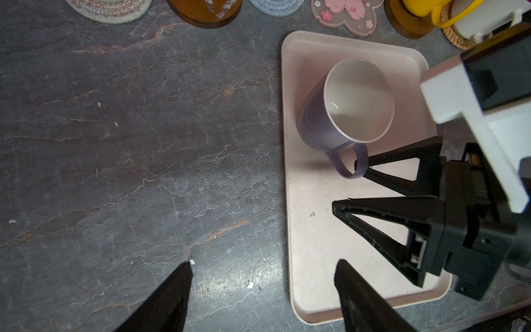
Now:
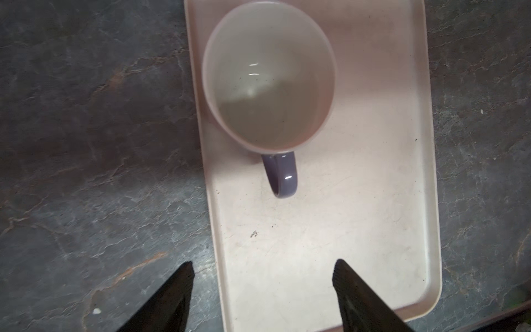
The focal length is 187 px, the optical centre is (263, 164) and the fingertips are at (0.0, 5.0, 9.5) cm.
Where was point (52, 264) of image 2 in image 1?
[166, 218]
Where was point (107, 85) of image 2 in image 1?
[222, 94]
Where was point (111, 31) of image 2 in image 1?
[229, 60]
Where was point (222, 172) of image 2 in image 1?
[293, 164]
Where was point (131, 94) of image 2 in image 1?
[237, 102]
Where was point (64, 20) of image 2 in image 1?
[201, 50]
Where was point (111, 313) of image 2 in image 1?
[202, 266]
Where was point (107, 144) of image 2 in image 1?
[217, 134]
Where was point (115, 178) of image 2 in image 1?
[219, 159]
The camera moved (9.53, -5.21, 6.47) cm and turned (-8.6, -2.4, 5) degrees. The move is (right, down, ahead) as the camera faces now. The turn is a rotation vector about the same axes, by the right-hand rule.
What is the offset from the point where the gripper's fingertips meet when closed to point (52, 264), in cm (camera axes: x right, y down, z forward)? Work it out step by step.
Match in image 1: (166, 218)
Lens distortion: small
With the camera's turn undone = (166, 218) rotated by (8.6, 2.4, -5) degrees = (182, 195)
Disparity in x = 182 − 52 = 130 px
Pixels from centre = 182 − 263 = -81 px
Depth = (focal length × move right − pixels from centre × move ahead) ÷ disparity = (187 × 9.53 − (-81) × 6.47) ÷ 130 = (1782.11 − (-524.07)) ÷ 130 = 2306.18 ÷ 130 = 17.7 cm
Right of the camera ≈ -20.1 cm
Down from the camera ≈ 8.9 cm
Offset = (right, down, depth) − fingertips = (-20.1, 8.9, 17.7) − (0.0, 5.0, 9.5) = (-20.1, 3.9, 8.2) cm
If I closed now, would that point be between the fingertips? no
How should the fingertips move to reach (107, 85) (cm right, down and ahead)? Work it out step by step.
Match in image 1: (222, 94)
Lens distortion: small
With the camera's turn undone = (222, 94) rotated by (8.6, 2.4, -5) degrees = (220, 65)
Disparity in x = 220 − 107 = 113 px
Pixels from centre = 220 − 263 = -43 px
Depth = (focal length × move right − pixels from centre × move ahead) ÷ disparity = (187 × 9.53 − (-43) × 6.47) ÷ 113 = (1782.11 − (-278.21)) ÷ 113 = 2060.32 ÷ 113 = 18.2 cm
Right of the camera ≈ -15.3 cm
Down from the camera ≈ -7.3 cm
Offset = (right, down, depth) − fingertips = (-15.3, -7.3, 18.2) − (0.0, 5.0, 9.5) = (-15.3, -12.3, 8.7) cm
If I closed now, would that point be between the fingertips? no
